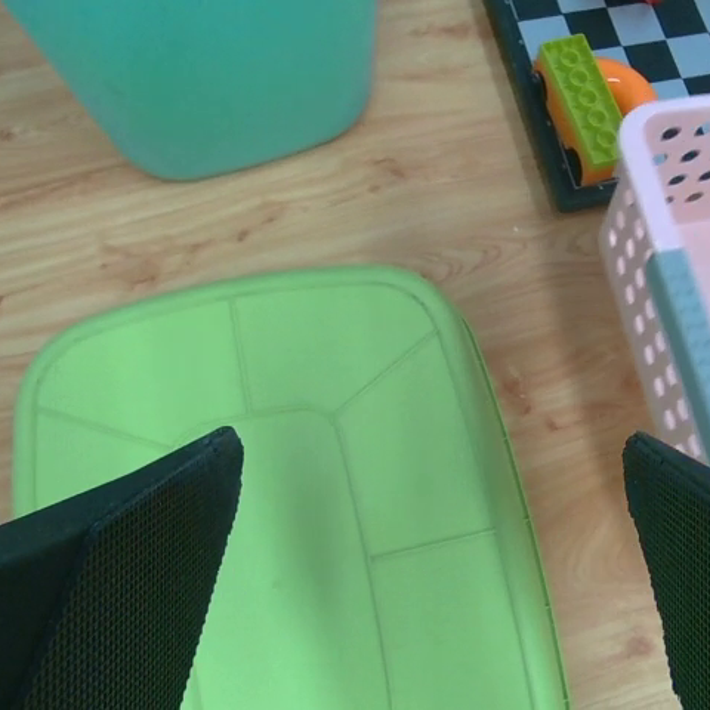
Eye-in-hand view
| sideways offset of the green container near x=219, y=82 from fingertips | 12.0cm to the left. |
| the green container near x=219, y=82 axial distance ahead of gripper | 25.3cm. |
